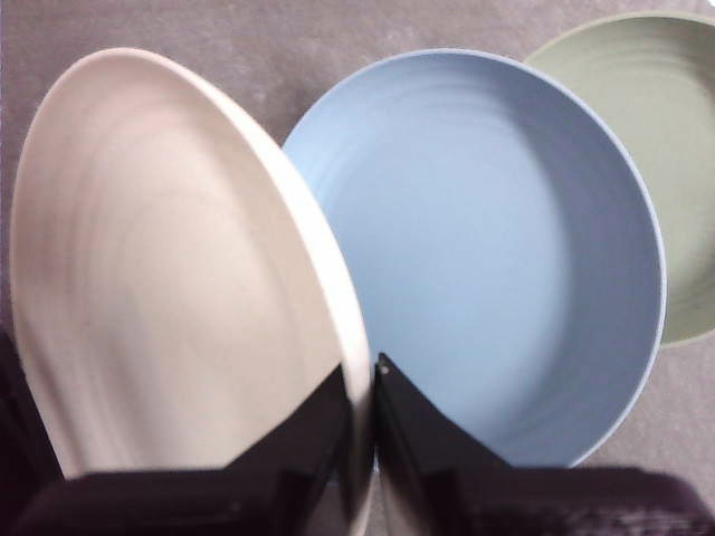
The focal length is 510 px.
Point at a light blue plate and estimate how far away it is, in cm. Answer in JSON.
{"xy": [487, 209], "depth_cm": 23.9}
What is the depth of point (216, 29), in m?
0.393
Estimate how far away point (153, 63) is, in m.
0.147
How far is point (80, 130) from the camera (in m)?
0.175
